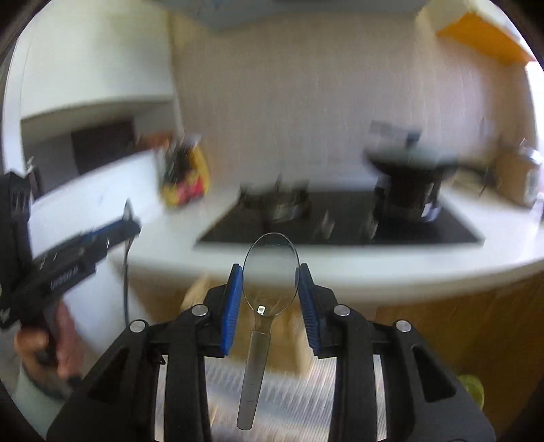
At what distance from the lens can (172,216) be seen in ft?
2.315

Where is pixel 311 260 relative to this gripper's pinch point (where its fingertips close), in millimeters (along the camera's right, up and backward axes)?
(73, -35, -248)

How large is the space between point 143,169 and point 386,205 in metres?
0.864

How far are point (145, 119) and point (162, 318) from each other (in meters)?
0.997

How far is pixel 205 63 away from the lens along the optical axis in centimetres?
72.8

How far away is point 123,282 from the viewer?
1.885 feet

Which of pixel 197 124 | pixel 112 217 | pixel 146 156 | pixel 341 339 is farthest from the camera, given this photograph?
pixel 197 124

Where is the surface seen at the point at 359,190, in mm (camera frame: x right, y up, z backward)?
(305, 107, -677)

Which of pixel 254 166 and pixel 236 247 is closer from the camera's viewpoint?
pixel 236 247

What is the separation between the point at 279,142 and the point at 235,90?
31.1cm

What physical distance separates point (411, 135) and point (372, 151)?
0.450 feet

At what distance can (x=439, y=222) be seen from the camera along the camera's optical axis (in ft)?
1.336

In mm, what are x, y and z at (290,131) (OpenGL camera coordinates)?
(77, 371, -802)

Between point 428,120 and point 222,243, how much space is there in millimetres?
905

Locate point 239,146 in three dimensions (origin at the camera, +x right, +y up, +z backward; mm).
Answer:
(-141, 335, -885)

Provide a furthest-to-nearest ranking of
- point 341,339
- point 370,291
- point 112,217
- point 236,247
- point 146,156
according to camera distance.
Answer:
point 146,156, point 112,217, point 236,247, point 370,291, point 341,339

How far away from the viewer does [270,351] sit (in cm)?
24.1

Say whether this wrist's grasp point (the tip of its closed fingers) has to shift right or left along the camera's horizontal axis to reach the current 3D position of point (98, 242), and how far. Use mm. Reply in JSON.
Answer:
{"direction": "left", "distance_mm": 139}

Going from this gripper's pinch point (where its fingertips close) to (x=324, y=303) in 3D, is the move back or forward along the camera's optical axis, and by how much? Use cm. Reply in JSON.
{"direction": "back", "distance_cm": 4.7}

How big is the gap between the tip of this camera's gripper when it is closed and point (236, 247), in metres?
0.333

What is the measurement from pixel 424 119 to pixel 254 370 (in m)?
0.965

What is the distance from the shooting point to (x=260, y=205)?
61.0cm

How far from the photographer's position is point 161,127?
89.5 centimetres

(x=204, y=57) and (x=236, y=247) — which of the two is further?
(x=204, y=57)

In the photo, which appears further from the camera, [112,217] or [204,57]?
[204,57]

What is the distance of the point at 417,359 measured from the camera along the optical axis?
46 mm

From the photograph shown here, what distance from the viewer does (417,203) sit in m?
0.466
